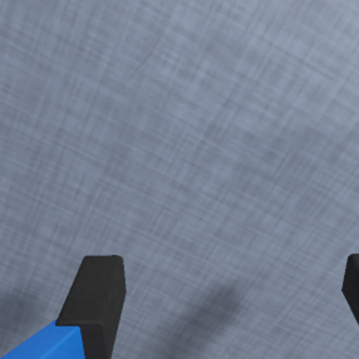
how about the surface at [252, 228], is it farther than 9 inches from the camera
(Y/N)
N

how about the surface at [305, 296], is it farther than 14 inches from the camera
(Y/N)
N

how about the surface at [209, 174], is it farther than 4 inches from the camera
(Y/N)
Y

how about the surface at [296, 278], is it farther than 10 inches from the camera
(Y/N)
N

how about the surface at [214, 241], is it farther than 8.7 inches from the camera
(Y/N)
N

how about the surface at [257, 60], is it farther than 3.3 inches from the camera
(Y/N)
Y

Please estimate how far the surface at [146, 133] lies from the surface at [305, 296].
3.3 inches

